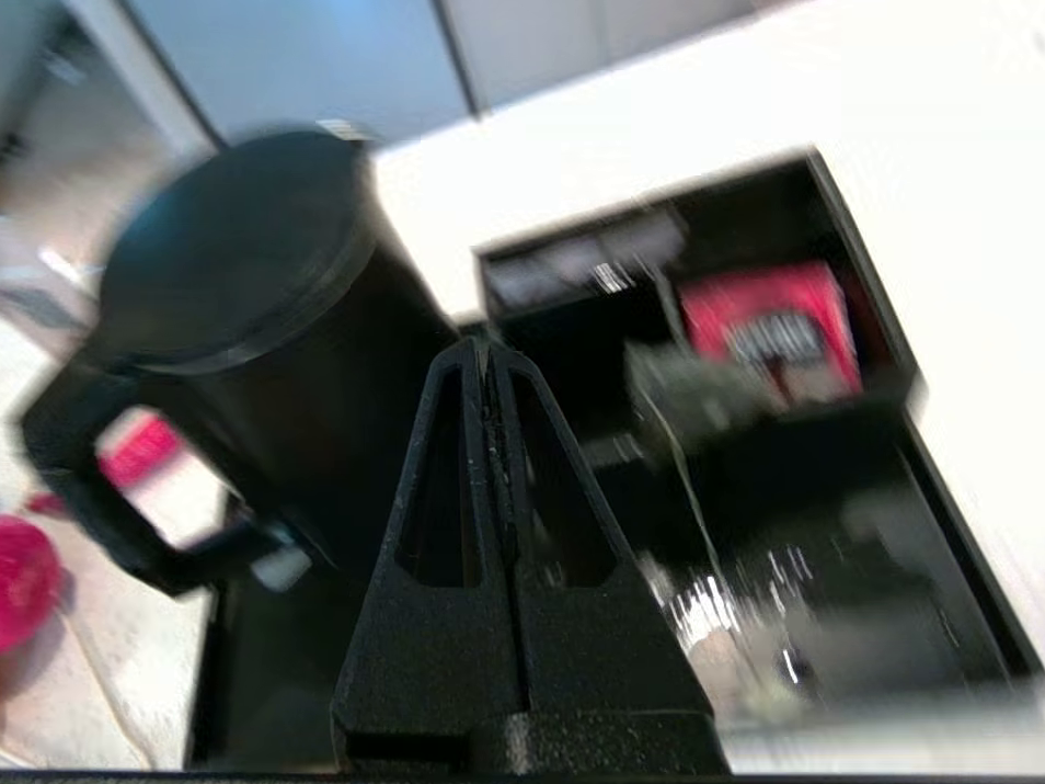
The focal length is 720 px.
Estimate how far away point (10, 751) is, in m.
0.398
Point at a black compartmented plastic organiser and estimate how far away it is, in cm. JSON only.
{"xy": [865, 612], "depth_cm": 29.4}
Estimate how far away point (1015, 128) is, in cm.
39.5
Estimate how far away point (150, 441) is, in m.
0.470
